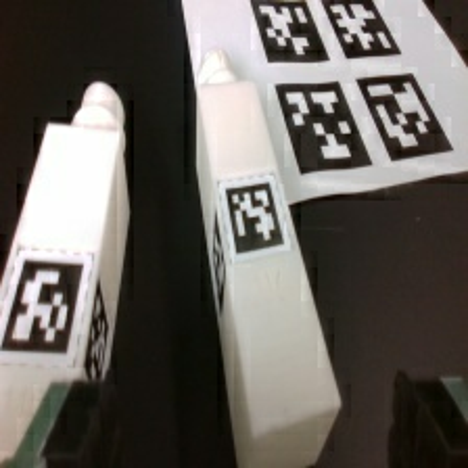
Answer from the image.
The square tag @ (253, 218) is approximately 2.5 cm in width.
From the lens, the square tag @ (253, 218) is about 13.5 cm away.
